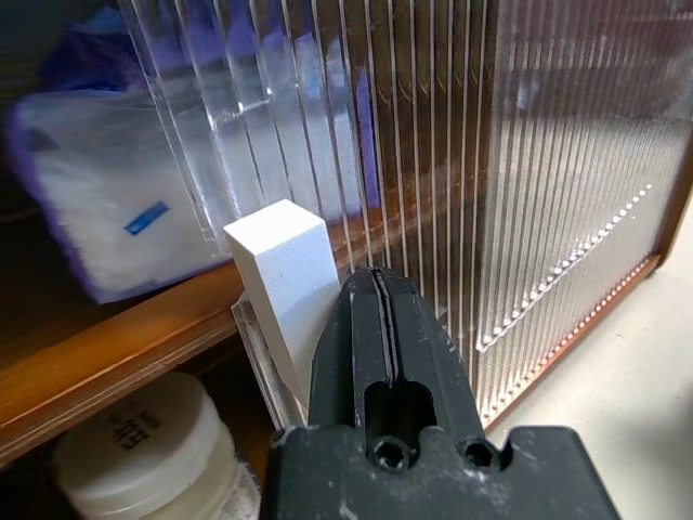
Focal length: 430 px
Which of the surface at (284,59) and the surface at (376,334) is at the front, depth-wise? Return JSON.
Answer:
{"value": "surface at (376,334)"}
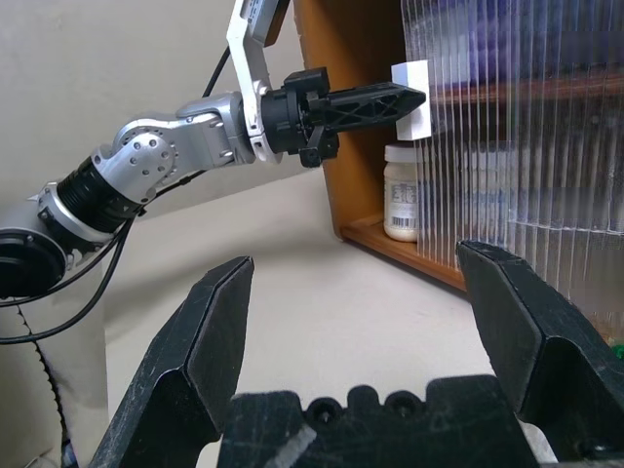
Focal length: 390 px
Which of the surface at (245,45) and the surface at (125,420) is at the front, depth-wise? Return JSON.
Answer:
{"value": "surface at (125,420)"}
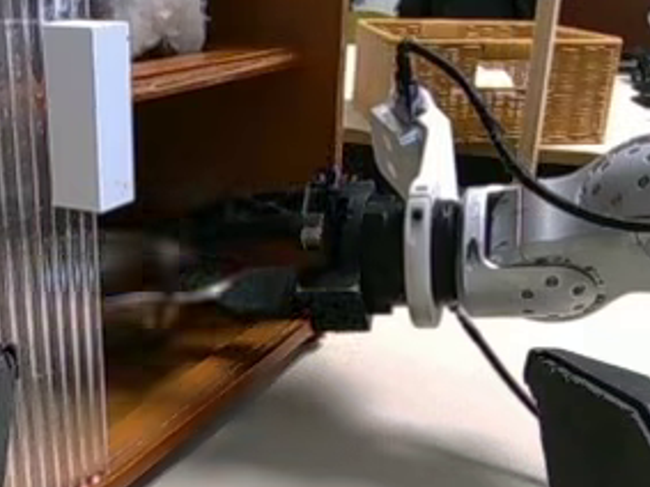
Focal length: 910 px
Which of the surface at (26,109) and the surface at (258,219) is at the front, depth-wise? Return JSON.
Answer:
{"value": "surface at (26,109)"}
